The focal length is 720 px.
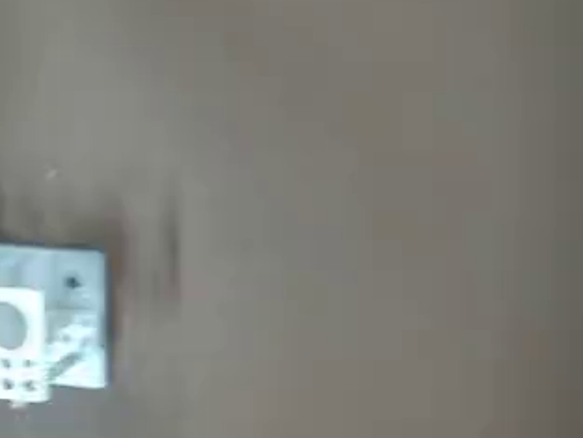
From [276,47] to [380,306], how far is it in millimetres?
180

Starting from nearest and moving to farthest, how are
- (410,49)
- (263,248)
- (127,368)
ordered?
(410,49) → (263,248) → (127,368)

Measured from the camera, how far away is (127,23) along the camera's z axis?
0.466 metres

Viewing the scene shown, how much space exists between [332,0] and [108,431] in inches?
13.37

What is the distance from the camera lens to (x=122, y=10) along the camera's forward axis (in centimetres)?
46.5

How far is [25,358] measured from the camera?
0.416 metres

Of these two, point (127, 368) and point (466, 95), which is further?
point (127, 368)

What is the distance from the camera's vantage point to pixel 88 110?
0.480 meters

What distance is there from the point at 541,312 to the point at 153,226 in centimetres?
26.0

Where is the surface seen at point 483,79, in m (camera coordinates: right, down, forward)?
(0.116, -0.084, 0.440)

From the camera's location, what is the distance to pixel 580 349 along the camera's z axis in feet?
1.513

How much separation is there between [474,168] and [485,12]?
9.3 cm

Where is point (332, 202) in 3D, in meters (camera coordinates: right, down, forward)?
(0.026, -0.010, 0.468)

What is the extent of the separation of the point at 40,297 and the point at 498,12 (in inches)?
12.38

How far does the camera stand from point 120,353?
510 mm

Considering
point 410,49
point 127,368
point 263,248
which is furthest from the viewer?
point 127,368

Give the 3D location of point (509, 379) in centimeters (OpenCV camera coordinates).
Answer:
(14.3, 10.6, 47.2)

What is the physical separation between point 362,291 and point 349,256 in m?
0.025

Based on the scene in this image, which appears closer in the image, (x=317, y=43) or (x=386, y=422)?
(x=317, y=43)

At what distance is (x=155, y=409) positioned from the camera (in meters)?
0.514

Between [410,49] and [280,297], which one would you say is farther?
[280,297]

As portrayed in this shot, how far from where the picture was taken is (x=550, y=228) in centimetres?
45.0

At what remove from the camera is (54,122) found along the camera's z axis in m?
0.485
